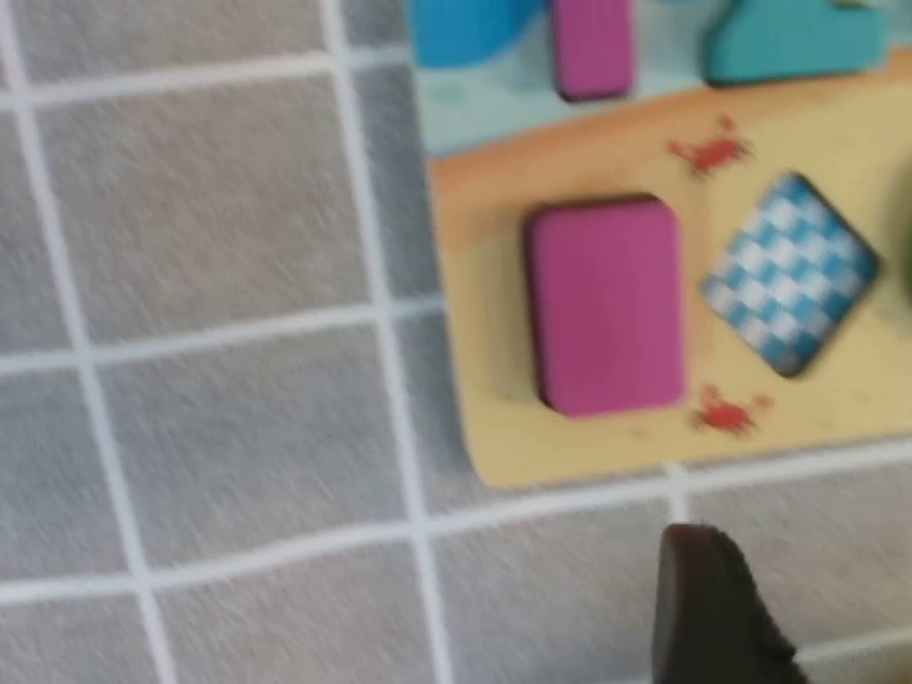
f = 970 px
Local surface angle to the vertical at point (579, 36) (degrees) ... 82
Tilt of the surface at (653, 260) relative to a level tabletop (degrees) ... 1
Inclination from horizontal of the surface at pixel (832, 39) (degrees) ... 2
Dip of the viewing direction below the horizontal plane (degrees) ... 78
